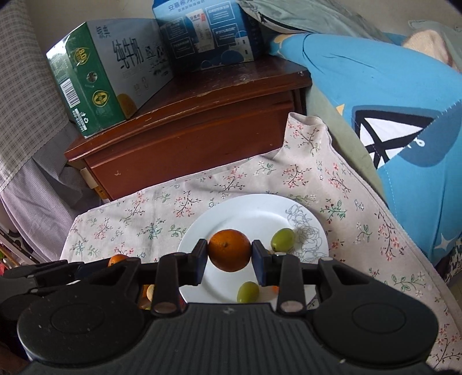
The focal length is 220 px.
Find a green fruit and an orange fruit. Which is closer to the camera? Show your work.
Green fruit: at (249, 290), depth ≈ 22.3 cm
Orange fruit: at (228, 249), depth ≈ 13.4 cm
Compare the depths: 13.4 < 22.3
Answer: orange fruit
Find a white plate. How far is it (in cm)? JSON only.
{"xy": [259, 215], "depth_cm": 32.4}
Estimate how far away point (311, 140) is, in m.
0.322
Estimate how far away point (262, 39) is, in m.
0.443
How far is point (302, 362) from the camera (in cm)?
3.5
